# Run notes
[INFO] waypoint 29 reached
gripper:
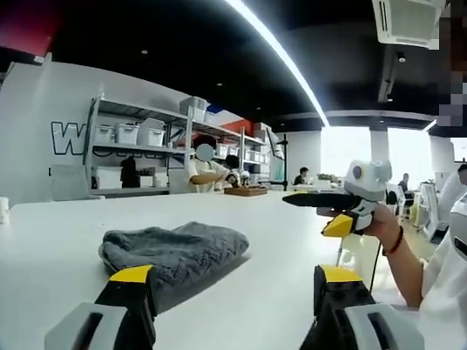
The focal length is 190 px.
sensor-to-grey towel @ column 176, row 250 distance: 0.8 feet
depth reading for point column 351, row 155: 15.8 feet
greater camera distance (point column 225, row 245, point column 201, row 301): point column 225, row 245
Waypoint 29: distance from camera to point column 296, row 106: 14.9 feet
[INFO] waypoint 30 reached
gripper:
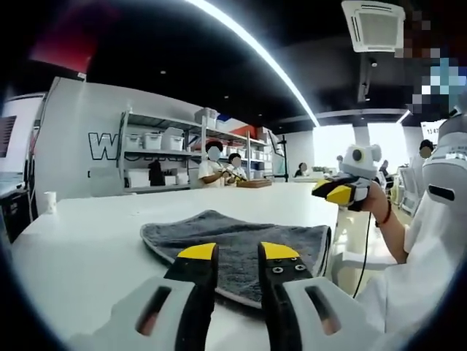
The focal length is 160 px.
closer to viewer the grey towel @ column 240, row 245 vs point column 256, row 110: the grey towel @ column 240, row 245
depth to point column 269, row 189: 4.1 feet
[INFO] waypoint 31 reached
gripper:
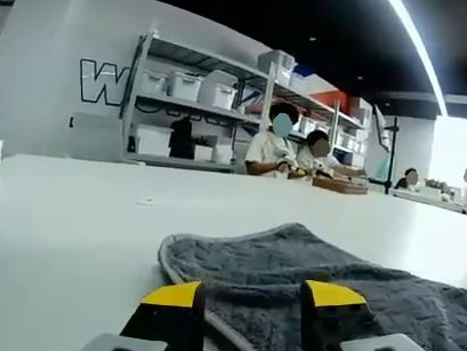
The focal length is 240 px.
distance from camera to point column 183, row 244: 0.8 feet
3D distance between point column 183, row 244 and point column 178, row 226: 0.5 feet
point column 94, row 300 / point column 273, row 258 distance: 0.6 feet
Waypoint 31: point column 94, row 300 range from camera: 0.5 feet
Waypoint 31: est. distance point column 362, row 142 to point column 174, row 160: 13.0 feet
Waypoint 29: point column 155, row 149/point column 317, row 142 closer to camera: point column 155, row 149
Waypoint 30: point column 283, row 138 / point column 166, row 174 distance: 7.4 feet
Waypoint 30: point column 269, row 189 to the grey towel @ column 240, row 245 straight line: 3.4 feet
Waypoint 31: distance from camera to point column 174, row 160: 7.7 feet
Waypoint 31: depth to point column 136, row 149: 7.3 feet
